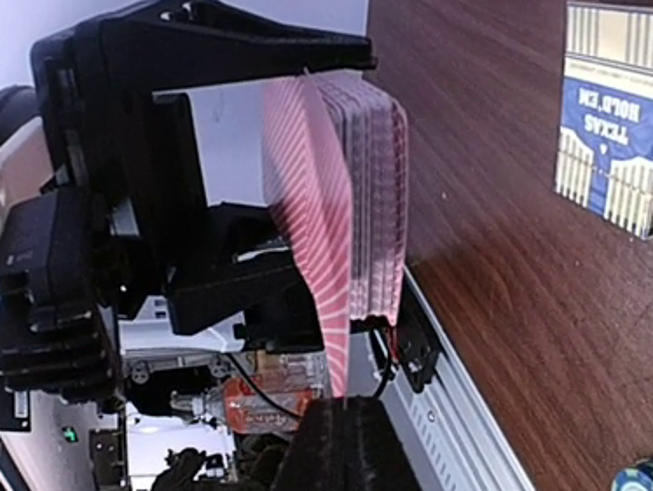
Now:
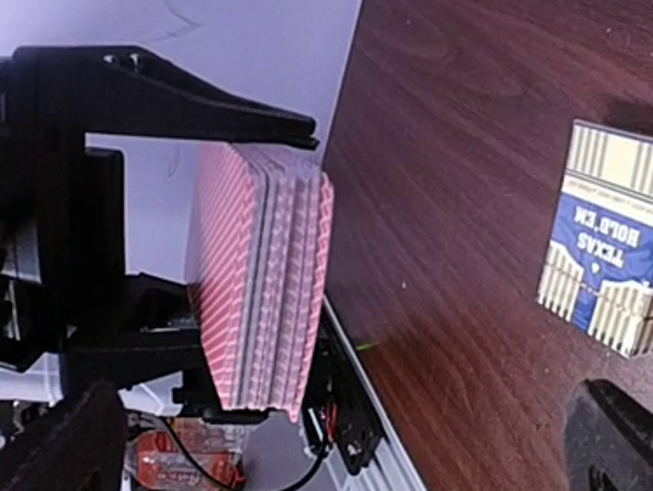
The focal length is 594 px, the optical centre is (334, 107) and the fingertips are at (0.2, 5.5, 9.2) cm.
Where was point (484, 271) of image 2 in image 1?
[512, 170]
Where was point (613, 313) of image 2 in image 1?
[625, 193]
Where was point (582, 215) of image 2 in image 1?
[585, 97]
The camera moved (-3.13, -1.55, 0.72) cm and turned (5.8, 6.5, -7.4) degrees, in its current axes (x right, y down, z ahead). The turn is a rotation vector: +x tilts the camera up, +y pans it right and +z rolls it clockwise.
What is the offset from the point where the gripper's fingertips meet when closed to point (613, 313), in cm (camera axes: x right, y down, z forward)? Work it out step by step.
Same point in image 1: (625, 193)
Lens distortion: too large to triangulate
Estimated depth ≈ 22.2 cm
Right of the camera ≈ 11.8 cm
Down from the camera ≈ 8.7 cm
Offset = (right, down, depth) − fingertips = (11.8, 8.7, 22.2) − (0.2, 5.5, 9.2) = (11.6, 3.2, 13.0) cm
Between the fingers? no
